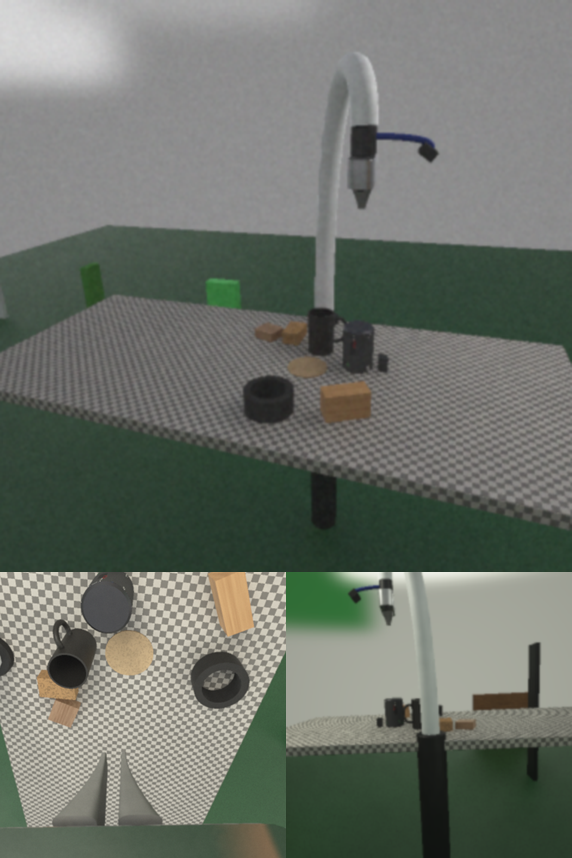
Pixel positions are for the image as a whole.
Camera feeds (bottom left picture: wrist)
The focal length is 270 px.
- sensor-to-can seen at (108, 601) distance: 37 cm
- the coaster seen at (129, 653) depth from viewpoint: 53 cm
- more distant of the spot at pixel (8, 773) / the spot at pixel (238, 696): the spot at pixel (8, 773)
- depth of the mug seen at (69, 665): 51 cm
